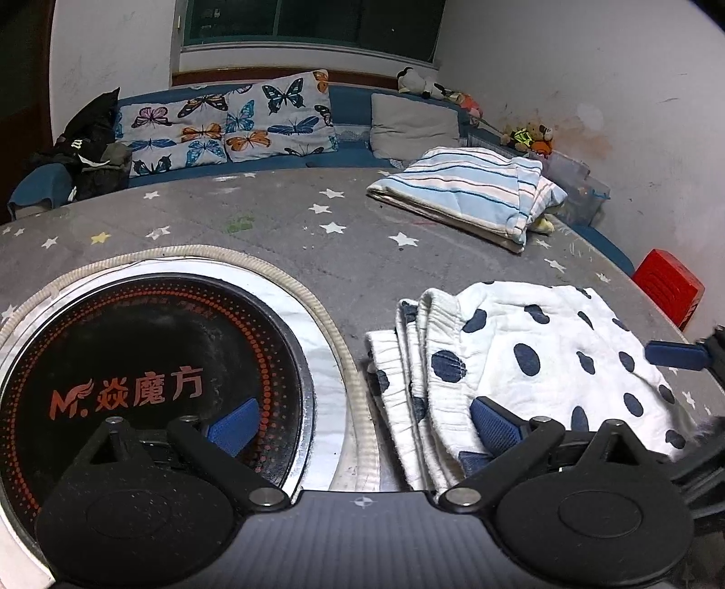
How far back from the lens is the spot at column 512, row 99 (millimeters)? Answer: 1748 millimeters
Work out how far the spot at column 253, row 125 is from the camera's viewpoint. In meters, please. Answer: 1.431 meters
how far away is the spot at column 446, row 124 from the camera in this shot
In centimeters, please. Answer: 183.2 centimeters
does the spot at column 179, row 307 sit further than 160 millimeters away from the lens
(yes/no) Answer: yes
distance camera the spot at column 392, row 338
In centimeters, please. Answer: 18.4 centimeters
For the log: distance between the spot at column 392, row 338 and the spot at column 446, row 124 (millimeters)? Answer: 2111 millimeters
